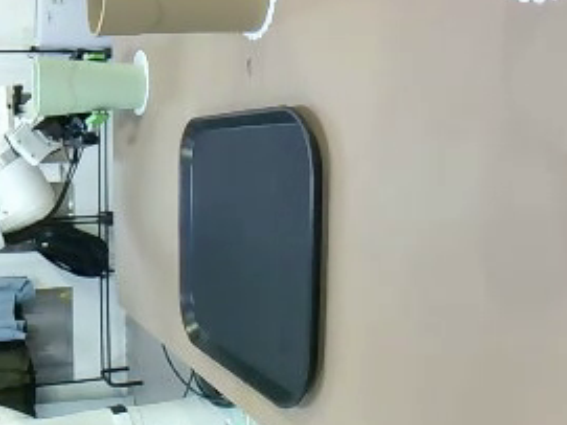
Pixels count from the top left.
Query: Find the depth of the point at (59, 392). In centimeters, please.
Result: 443.1
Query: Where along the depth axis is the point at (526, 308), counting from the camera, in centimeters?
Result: 40.2
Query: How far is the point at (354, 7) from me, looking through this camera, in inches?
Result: 21.9
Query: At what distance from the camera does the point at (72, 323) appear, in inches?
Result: 178.5
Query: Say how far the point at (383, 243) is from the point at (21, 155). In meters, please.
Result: 0.809
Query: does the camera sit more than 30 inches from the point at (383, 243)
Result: nope
